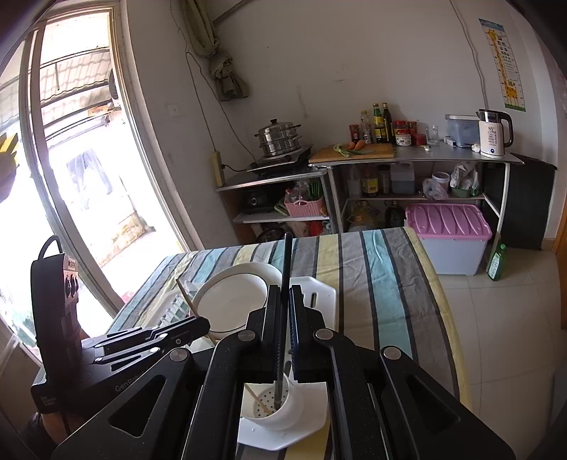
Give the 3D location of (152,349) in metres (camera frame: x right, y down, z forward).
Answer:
(-0.093, 0.081, 0.122)

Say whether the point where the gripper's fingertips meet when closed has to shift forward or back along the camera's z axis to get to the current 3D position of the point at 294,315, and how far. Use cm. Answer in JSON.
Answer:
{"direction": "back", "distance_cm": 3.6}

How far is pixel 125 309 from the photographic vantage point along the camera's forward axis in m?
0.475

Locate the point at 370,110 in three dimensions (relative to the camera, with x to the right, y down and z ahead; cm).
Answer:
(56.4, -81.4, 114.1)

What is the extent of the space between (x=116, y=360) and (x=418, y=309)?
36.7 centimetres

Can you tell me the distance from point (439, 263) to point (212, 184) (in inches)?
58.22

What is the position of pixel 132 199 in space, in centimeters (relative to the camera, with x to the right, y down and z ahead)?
(-247.9, -62.5, 296.8)

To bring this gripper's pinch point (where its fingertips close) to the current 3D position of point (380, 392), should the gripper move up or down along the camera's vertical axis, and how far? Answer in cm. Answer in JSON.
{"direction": "down", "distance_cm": 1.7}

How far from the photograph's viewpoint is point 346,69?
1.052 meters

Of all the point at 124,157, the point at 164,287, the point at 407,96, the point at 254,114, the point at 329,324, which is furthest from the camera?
the point at 124,157

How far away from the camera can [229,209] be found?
1.482 m

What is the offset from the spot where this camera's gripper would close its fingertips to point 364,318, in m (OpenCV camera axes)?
(0.124, 0.088, 0.169)

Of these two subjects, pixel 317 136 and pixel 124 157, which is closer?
pixel 317 136

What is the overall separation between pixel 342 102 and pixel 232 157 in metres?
0.866

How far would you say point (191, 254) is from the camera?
2.056ft

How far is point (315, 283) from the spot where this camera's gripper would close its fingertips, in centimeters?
26.1

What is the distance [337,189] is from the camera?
3.734 ft

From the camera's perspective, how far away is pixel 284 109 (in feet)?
4.474

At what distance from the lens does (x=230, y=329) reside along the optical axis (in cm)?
25.7

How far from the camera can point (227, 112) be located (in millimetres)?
1428

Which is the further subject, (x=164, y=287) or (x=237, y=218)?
(x=237, y=218)

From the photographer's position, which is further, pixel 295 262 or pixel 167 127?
pixel 167 127

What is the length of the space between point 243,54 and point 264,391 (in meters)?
1.843

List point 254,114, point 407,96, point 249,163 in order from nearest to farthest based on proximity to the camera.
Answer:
1. point 407,96
2. point 254,114
3. point 249,163

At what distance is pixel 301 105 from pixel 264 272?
4.528ft

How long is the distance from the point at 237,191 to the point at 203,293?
4.096 ft

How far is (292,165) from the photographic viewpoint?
115.3cm
